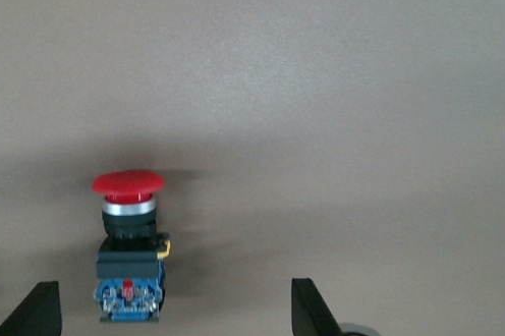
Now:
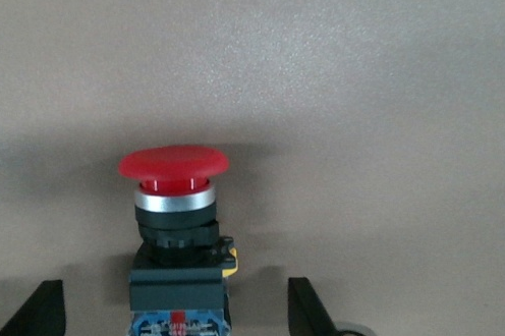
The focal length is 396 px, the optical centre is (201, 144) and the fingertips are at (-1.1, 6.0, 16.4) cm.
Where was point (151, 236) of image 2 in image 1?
[111, 230]
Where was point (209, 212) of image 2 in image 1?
[150, 215]
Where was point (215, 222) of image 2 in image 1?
[154, 222]
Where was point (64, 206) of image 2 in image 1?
[54, 209]
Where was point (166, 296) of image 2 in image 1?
[120, 269]
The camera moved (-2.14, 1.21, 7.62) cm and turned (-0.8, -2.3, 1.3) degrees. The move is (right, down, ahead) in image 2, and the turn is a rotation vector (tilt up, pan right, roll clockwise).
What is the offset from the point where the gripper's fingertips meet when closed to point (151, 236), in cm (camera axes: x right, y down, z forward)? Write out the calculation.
Same point in image 1: (111, 230)
Lens distortion: small
With the camera's turn undone = (111, 230) rotated by (0.8, 2.3, -1.3) degrees = (130, 225)
Shift in x = 130 − 151 = -21 px
Pixels from centre = 130 − 201 = -71 px
Depth = (focal length × move right − pixels from centre × move ahead) ÷ shift = (396 × (-2.14) − (-71) × 7.62) ÷ (-21) = (-847.44 − (-541.02)) ÷ (-21) = -306.42 ÷ (-21) = 14.6 cm
Right of the camera = (x − centre x) × depth ÷ focal length = (151 − 201) × 14.6 ÷ 396 = -1.8 cm
Down from the camera = (y − centre y) × depth ÷ focal length = (236 − 144) × 14.6 ÷ 396 = 3.4 cm
Offset = (right, down, depth) − fingertips = (-1.8, 3.4, 14.6) − (-1.1, 6.0, 16.4) = (-0.7, -2.6, -1.8) cm
Between the fingers? no
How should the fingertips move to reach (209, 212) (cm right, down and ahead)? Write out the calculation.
Same point in image 1: (150, 215)
Lens distortion: small
With the camera's turn undone = (150, 215) rotated by (0.8, 2.3, -1.3) degrees = (168, 210)
Shift in x = 168 − 209 = -41 px
Pixels from centre = 168 − 201 = -33 px
Depth = (focal length × move right − pixels from centre × move ahead) ÷ shift = (396 × (-2.14) − (-33) × 7.62) ÷ (-41) = (-847.44 − (-251.46)) ÷ (-41) = -595.98 ÷ (-41) = 14.5 cm
Right of the camera = (x − centre x) × depth ÷ focal length = (209 − 201) × 14.5 ÷ 396 = 0.3 cm
Down from the camera = (y − centre y) × depth ÷ focal length = (212 − 144) × 14.5 ÷ 396 = 2.5 cm
Offset = (right, down, depth) − fingertips = (0.3, 2.5, 14.5) − (-1.1, 6.0, 16.4) = (1.4, -3.5, -1.9) cm
Between the fingers? no
